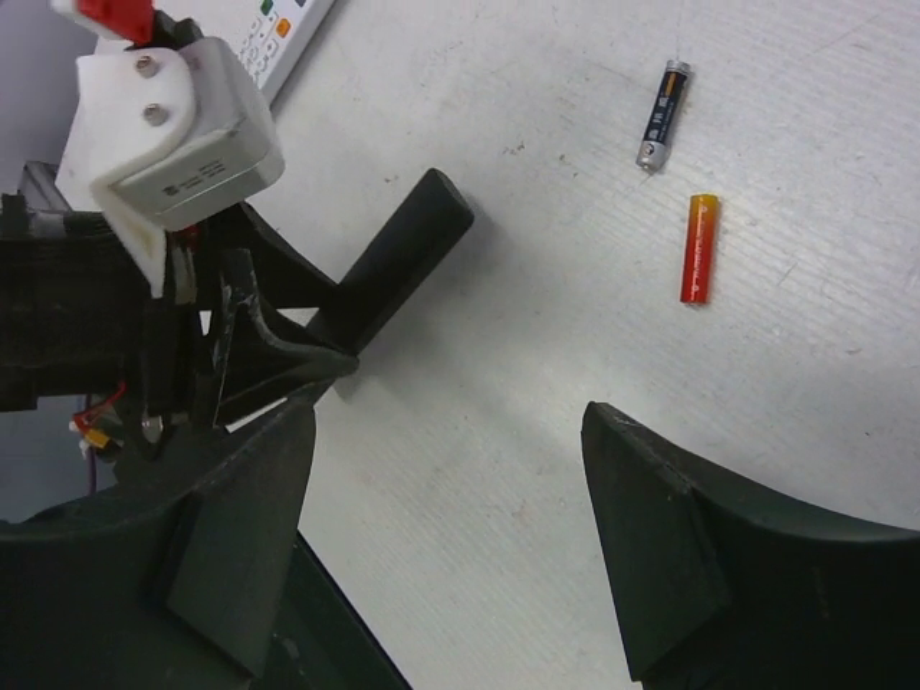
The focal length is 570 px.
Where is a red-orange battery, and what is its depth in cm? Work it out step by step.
Pixel: (705, 204)
Edges: (694, 304), (706, 194)
Apparent size = √((706 − 694)² + (304 − 194)²) = 111 px
Real size ≈ 4.3 cm
Depth = focal length × real size ÷ apparent size = 570 × 4.3 ÷ 111 = 22.1 cm
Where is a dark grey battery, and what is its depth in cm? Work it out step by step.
Pixel: (656, 143)
Edges: (648, 170), (681, 62)
Apparent size = √((681 − 648)² + (170 − 62)²) = 113 px
Real size ≈ 4.4 cm
Depth = focal length × real size ÷ apparent size = 570 × 4.4 ÷ 113 = 22.2 cm
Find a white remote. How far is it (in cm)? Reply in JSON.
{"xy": [282, 28], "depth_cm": 34.3}
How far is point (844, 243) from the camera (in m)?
0.201
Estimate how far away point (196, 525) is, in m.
0.082
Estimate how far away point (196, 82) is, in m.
0.145
